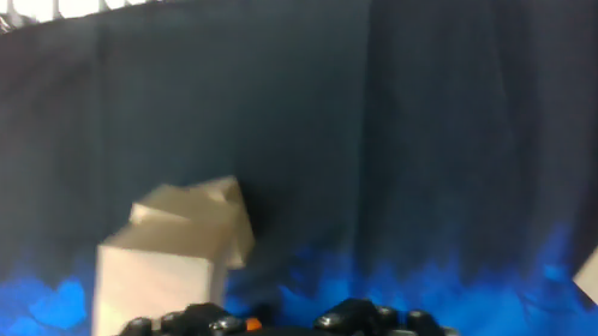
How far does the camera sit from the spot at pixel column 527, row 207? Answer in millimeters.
448 millimeters

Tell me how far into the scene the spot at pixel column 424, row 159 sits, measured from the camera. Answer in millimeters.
446 millimeters

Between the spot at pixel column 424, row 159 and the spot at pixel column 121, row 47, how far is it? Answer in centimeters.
26.6 centimeters

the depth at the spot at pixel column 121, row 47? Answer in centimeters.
44.5 centimeters

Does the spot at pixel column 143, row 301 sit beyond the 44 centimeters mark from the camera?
No

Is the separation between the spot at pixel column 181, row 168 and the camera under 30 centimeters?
No

